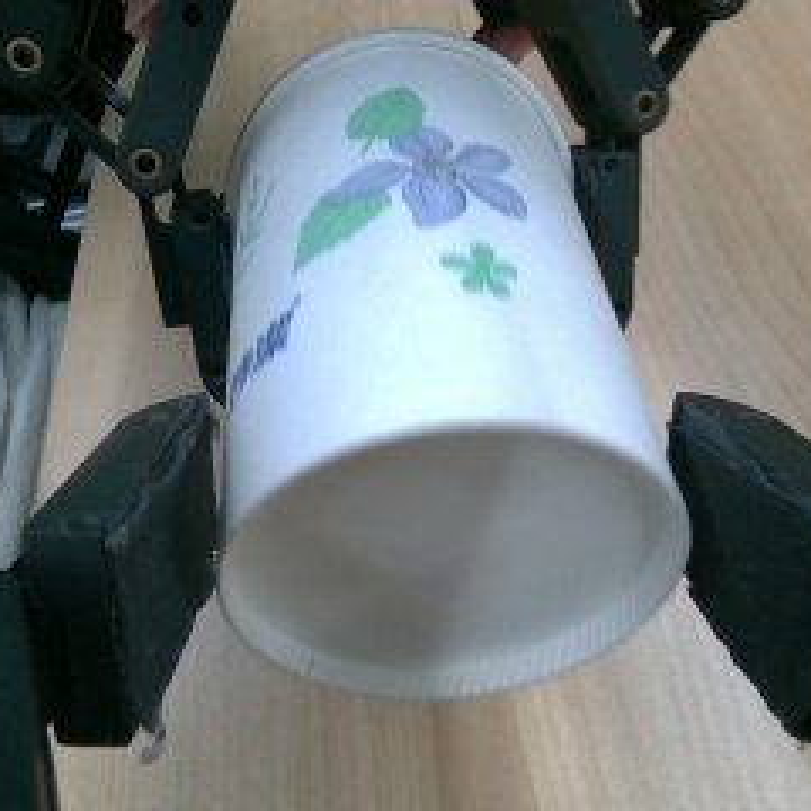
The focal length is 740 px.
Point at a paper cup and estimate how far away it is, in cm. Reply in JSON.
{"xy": [457, 532], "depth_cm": 7.3}
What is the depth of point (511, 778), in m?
0.173
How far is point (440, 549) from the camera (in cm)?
7.4
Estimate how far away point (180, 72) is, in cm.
11.6
